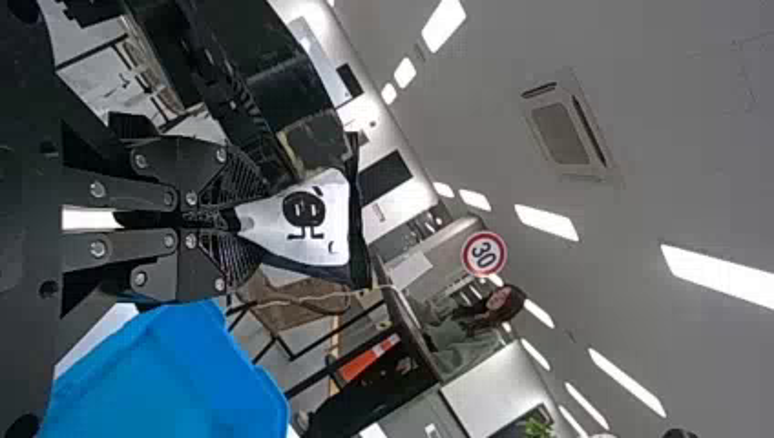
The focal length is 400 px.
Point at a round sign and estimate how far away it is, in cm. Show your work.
Pixel: (484, 250)
Edge pixels: (462, 254), (506, 254)
Apparent size = 506 − 462 = 44 px
Physical size ≈ 42.5 cm
Distance from the camera = focal length × physical size / apparent size = 400 × 42.5 / 44 = 386.4 cm
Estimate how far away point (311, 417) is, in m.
2.38
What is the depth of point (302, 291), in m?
1.85
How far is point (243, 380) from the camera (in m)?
0.54
